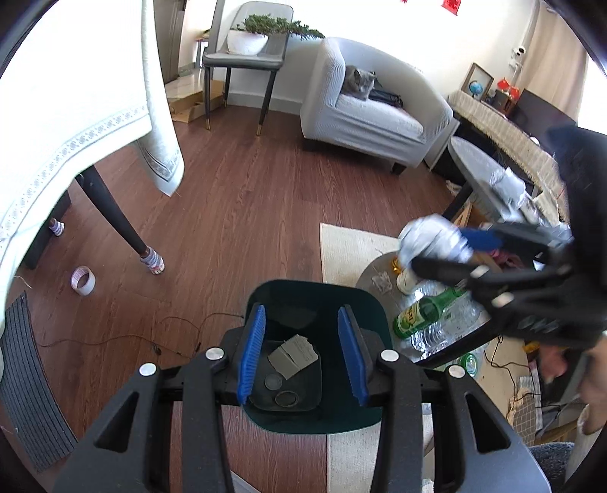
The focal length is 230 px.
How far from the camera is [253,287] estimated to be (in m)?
0.640

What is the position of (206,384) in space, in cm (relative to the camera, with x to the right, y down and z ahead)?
(-3.0, 4.2, 6.0)

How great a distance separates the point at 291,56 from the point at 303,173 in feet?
2.998

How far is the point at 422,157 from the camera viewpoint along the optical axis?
3.593 feet

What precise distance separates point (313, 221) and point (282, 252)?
19.7cm

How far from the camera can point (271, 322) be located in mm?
485

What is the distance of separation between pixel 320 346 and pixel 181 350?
35.1cm

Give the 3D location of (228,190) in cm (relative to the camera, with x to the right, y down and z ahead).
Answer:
(-28.1, -23.7, 85.3)

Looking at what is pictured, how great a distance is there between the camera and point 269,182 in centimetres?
93.2

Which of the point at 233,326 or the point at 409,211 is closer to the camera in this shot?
the point at 233,326

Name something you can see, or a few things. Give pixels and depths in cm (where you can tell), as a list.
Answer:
- bin (360,303): 38.3 cm
- low round bench (370,274): 59.1 cm
- green glass bottle (417,314)
- small white cup (406,280): 55.9 cm

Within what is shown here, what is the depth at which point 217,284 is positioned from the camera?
619 mm

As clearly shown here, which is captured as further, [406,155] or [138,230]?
[406,155]

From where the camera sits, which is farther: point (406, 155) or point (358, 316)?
point (406, 155)

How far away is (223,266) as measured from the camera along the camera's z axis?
2.151 ft

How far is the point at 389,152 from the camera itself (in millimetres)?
1079

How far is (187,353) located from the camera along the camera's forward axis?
1.590 feet

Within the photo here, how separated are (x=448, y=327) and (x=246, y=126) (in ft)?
4.517
